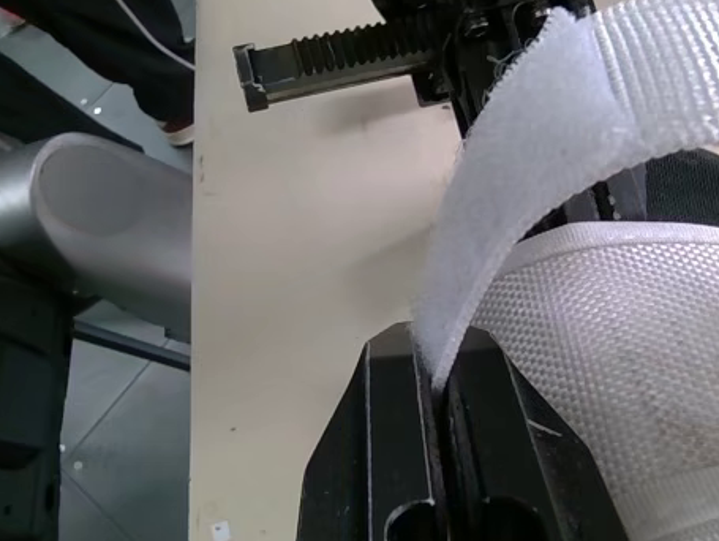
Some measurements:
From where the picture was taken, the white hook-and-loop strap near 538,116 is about 66 mm away.
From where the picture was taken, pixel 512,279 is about 104 mm away.
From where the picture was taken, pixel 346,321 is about 168 mm away.
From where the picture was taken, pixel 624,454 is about 86 mm away.
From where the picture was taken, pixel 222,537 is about 155 mm away.
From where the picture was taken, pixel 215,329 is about 177 mm away.
